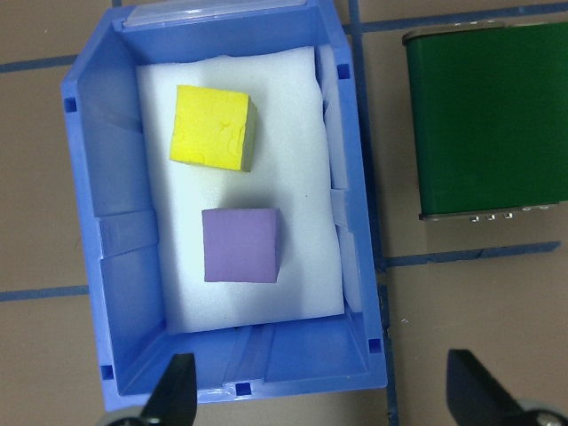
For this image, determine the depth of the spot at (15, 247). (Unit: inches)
roughly 17.1 inches
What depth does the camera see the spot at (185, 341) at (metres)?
roughly 0.384 metres
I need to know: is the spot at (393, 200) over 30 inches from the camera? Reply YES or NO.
NO
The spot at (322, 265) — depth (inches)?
roughly 15.3 inches
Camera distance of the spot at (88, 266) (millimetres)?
roughly 291 millimetres
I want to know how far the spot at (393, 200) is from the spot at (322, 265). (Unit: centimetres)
roughly 10.2 centimetres
